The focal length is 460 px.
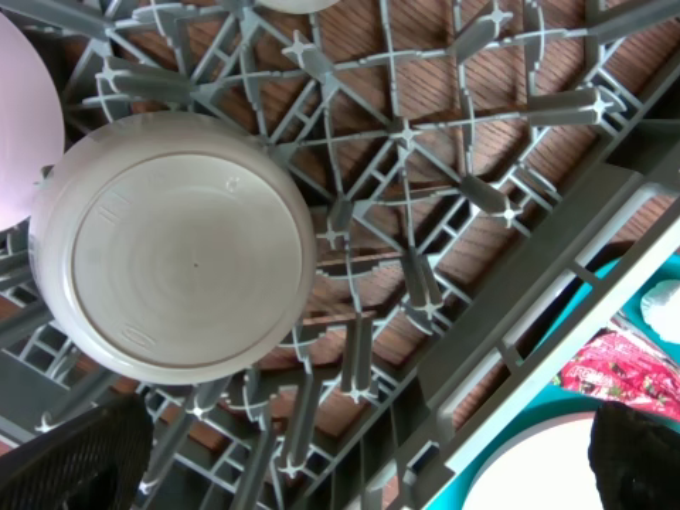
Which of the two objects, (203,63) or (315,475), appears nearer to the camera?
(203,63)

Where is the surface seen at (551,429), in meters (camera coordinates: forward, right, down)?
(0.290, 0.139, 0.114)

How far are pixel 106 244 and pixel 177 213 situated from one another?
2.7 cm

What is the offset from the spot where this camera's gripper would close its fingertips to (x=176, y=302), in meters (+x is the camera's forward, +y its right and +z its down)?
(0.085, -0.068, -0.016)

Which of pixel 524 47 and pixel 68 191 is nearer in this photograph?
pixel 68 191

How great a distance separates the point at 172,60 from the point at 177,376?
173 mm

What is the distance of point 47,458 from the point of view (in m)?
0.069

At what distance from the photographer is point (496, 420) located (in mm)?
200

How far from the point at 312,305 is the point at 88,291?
145 mm

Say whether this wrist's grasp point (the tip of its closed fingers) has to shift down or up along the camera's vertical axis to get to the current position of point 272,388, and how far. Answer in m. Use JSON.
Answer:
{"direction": "down", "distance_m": 0.053}

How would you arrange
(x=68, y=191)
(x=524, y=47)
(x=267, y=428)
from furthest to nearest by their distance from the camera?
(x=267, y=428) > (x=524, y=47) > (x=68, y=191)

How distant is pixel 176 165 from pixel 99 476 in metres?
0.113

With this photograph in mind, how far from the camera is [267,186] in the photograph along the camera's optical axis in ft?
0.584

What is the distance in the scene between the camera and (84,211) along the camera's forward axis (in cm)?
16.7

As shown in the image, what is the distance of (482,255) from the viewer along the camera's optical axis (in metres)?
0.284

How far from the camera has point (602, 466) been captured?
87mm

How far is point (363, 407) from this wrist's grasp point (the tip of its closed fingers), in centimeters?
23.1

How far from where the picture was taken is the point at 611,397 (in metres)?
0.291

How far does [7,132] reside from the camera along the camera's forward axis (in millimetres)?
214

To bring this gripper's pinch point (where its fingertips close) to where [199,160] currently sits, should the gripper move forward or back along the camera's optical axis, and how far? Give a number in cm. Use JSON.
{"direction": "forward", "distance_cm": 7.5}

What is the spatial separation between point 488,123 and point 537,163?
0.127 ft

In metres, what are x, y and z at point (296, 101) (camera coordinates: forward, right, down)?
(0.254, -0.023, -0.084)

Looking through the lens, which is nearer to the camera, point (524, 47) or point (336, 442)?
point (524, 47)

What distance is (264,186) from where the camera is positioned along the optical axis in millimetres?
178

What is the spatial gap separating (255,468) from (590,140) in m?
0.283

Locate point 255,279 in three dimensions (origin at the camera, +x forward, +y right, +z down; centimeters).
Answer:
(18.4, -3.3, 1.0)

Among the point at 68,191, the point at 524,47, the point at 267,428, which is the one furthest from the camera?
the point at 267,428
